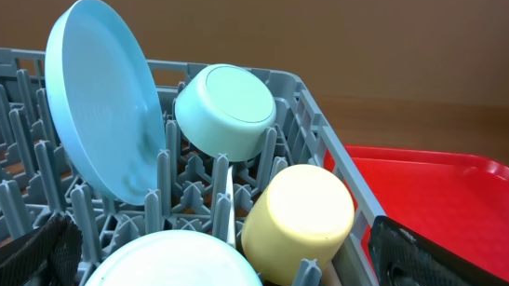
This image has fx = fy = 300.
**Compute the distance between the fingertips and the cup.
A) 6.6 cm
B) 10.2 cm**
B

